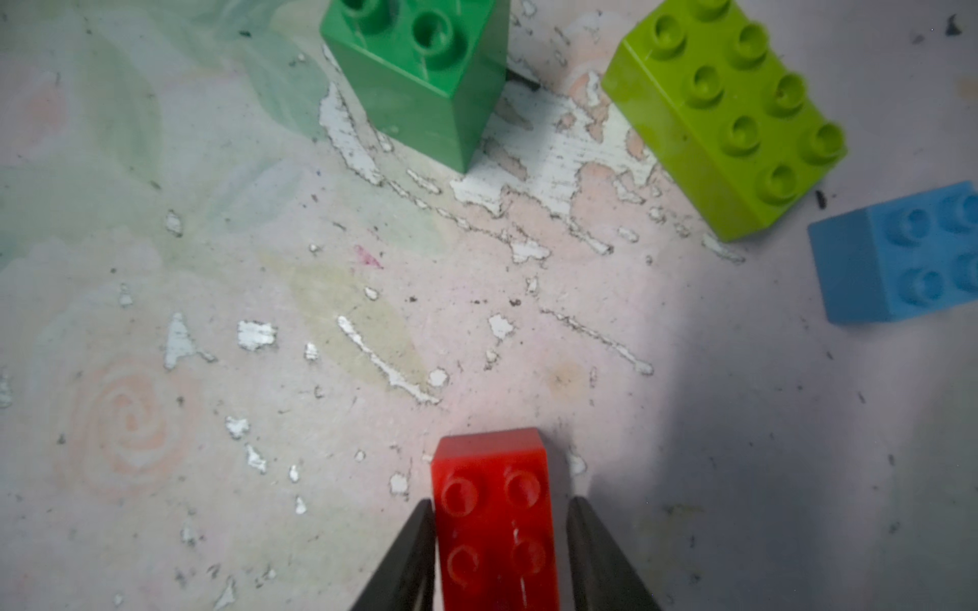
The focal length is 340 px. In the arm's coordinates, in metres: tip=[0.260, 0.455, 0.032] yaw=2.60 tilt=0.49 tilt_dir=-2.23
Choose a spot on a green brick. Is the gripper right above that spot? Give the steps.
Green brick: at (725, 115)
Spot straight below the gripper: (496, 511)
Gap right in the picture: about 0.061 m
Gap up in the picture: about 0.103 m
Picture right, in the arm's axes = (cos(yaw), sin(yaw)) = (cos(2.60), sin(2.60)) = (-0.857, 0.516)
Picture up, in the arm's axes = (-sin(yaw), cos(yaw)) = (-0.516, -0.857)
Move = gap right * picture right + gap up * picture up = 0.061 * (-0.857, 0.516) + 0.103 * (-0.516, -0.857) = (-0.105, -0.057) m
New position = tip + move = (0.260, 0.455) + (-0.105, -0.057) = (0.155, 0.398) m
Length of the move = sqrt((-0.105)^2 + (-0.057)^2) = 0.119 m
Lined up (within 0.02 m)? 0.119 >= 0.02, so no
